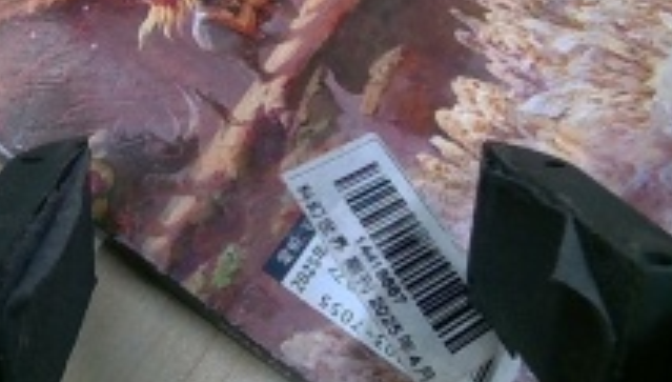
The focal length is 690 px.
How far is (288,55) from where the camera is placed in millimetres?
129

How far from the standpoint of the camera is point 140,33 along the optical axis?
123mm

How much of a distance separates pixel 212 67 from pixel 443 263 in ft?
0.175

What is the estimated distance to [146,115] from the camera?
4.57 inches

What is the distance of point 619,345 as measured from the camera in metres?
0.068

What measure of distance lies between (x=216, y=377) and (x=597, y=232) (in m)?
0.058

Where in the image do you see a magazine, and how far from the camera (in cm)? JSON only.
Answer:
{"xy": [443, 17], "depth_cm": 14.3}

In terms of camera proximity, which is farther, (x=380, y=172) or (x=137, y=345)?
(x=380, y=172)

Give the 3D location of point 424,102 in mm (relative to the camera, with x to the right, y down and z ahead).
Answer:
(16, -17, 134)

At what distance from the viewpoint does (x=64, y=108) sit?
0.113 meters

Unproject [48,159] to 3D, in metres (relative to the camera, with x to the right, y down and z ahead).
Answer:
(-0.037, -0.004, 0.084)

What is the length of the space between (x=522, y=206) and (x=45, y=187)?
5.5 cm

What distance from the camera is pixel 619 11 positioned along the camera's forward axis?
0.511ft

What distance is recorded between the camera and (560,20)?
15.0cm

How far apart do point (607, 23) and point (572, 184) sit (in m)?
0.085

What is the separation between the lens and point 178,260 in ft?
0.351

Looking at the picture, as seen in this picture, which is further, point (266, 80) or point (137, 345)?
point (266, 80)
